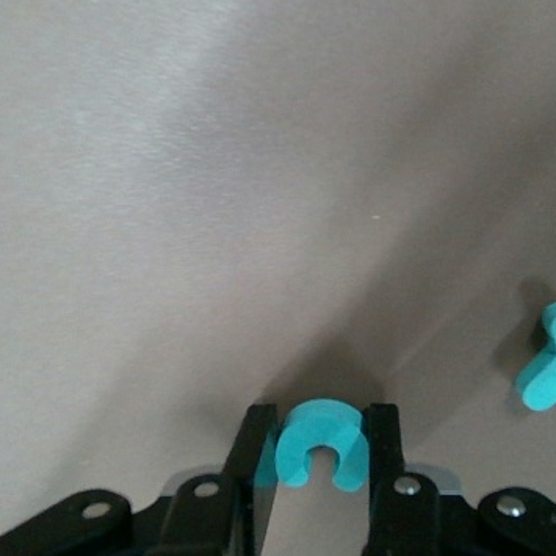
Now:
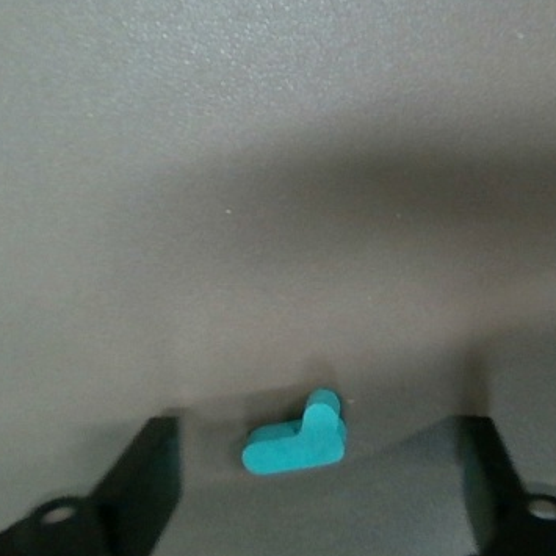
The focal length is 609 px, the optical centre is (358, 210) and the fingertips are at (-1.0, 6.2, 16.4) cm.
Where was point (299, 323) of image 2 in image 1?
[501, 257]
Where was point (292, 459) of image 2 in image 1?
out of view
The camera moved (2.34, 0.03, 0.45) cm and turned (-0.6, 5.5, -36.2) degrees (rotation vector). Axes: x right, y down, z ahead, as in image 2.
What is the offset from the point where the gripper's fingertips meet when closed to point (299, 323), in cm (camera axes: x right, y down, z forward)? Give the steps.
Same point in image 1: (501, 257)
Lens distortion: small
Corrected for the turn = (501, 257) rotated by (0.6, -5.5, 36.2) degrees = (392, 307)
Parallax in x = 392 - 299 = 93 px
Pixels from centre = 392 - 358 = 34 px
Depth = (focal length × move right - pixels from centre × move ahead) / parallax = (609 × 2.34 - 34 × 0.45) / 93 = (1425.06 - 15.3) / 93 = 1409.76 / 93 = 15.2 cm
Right of the camera = (x - centre x) × depth / focal length = (299 - 358) × 15.2 / 609 = -1.5 cm
Down from the camera = (y - centre y) × depth / focal length = (323 - 210) × 15.2 / 609 = 2.8 cm
From the fingertips = (right, down, depth) - fingertips = (-1.5, 2.8, 15.2) - (-1.0, 6.2, 16.4) = (-0.5, -3.4, -1.2) cm
Between the fingers? no
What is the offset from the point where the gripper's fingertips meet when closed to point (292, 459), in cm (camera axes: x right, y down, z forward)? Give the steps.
Same point in image 1: out of view, so can't triangulate
Depth ≈ 14.9 cm
Right of the camera = (x - centre x) × depth / focal length = (292 - 358) × 14.9 / 609 = -1.6 cm
Down from the camera = (y - centre y) × depth / focal length = (459 - 210) × 14.9 / 609 = 6.1 cm
From the fingertips = (right, down, depth) - fingertips = (-1.6, 6.1, 14.9) - (-1.0, 6.2, 16.4) = (-0.6, -0.1, -1.5) cm
Between the fingers? yes
